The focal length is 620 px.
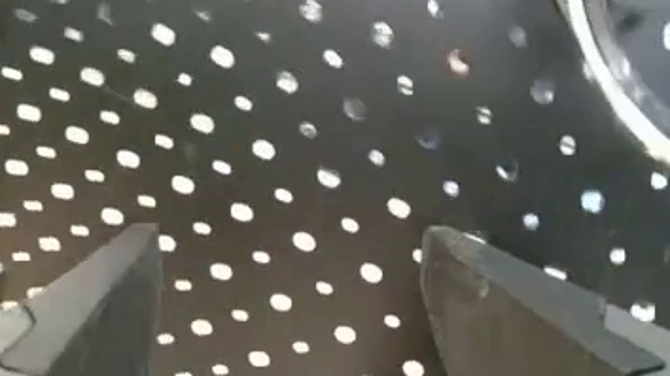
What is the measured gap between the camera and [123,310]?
78 millimetres

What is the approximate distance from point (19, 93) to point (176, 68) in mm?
74

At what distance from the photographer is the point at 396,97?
7.85 inches

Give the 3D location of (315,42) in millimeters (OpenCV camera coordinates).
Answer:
(-7, -48, 202)

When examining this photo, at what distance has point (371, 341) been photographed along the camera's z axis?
0.716 feet

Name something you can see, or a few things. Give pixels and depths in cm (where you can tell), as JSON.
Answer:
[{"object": "board", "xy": [383, 91], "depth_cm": 20.0}, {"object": "wire ring", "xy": [629, 55]}]

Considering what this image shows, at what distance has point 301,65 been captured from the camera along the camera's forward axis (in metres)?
0.204

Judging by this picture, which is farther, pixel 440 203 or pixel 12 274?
pixel 12 274

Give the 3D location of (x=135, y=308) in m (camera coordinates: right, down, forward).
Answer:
(-0.028, 0.017, 0.083)

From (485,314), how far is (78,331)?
0.054 m

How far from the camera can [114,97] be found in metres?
0.223

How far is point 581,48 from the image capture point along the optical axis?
5.74 inches

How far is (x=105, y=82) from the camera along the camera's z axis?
0.223 meters

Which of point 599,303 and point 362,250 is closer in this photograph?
point 599,303

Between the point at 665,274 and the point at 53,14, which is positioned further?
the point at 53,14

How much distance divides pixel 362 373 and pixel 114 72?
14.3cm

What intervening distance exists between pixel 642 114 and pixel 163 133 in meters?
0.152

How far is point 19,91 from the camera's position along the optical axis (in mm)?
233
